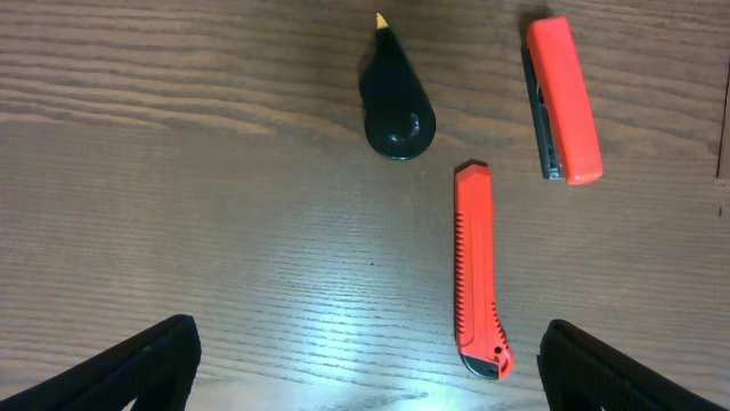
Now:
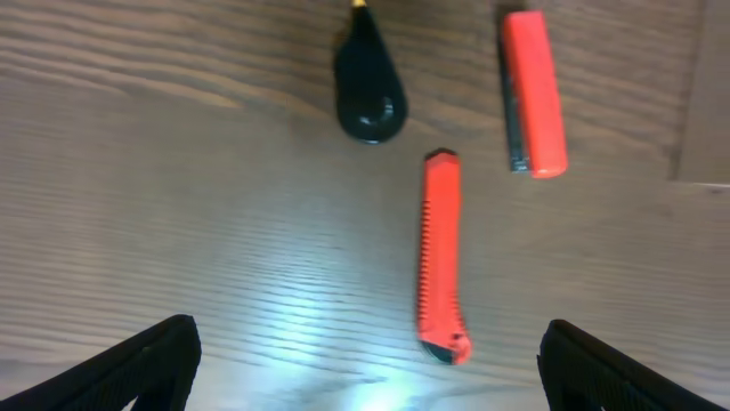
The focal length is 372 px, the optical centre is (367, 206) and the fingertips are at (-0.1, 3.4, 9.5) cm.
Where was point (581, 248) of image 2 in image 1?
[625, 254]
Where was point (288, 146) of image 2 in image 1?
[320, 167]
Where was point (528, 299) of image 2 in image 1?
[572, 309]
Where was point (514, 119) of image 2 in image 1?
[544, 126]
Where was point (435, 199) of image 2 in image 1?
[467, 211]
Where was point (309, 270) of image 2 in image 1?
[346, 286]
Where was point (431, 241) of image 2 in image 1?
[465, 254]
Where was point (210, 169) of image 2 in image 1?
[247, 193]
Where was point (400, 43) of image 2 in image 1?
[425, 60]
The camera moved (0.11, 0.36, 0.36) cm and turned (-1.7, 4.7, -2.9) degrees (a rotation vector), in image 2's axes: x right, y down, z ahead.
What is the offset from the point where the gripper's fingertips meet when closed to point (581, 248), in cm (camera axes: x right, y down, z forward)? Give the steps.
In image 1: (625, 254)
Lens distortion: small
With the camera's turn undone = (625, 254) rotated by (1.7, -4.7, 2.9) degrees = (579, 252)
Parallax in y = 252 - 248 = 4 px, too small to triangulate
Depth ≈ 27.4 cm
Right of the camera = (x - centre x) * depth / focal length = (581 - 367) * 27.4 / 372 = 15.8 cm
Down from the camera = (y - centre y) * depth / focal length = (248 - 206) * 27.4 / 372 = 3.1 cm
Offset = (right, down, depth) - fingertips = (15.8, 3.1, 27.4) - (-0.1, 3.4, 9.5) = (15.9, -0.3, 17.9) cm
Between the fingers? no
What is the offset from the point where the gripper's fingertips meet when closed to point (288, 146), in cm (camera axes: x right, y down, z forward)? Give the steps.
In image 1: (320, 167)
Lens distortion: small
With the camera's turn undone = (320, 167) rotated by (1.7, -4.7, 2.9) degrees = (291, 152)
Parallax in y = 152 - 146 = 6 px, too small to triangulate
Depth ≈ 25.4 cm
Right of the camera = (x - centre x) * depth / focal length = (288 - 367) * 25.4 / 372 = -5.4 cm
Down from the camera = (y - centre y) * depth / focal length = (146 - 206) * 25.4 / 372 = -4.1 cm
Offset = (right, down, depth) - fingertips = (-5.4, -4.1, 25.4) - (-0.1, 3.4, 9.5) = (-5.3, -7.5, 15.9) cm
Between the fingers? no
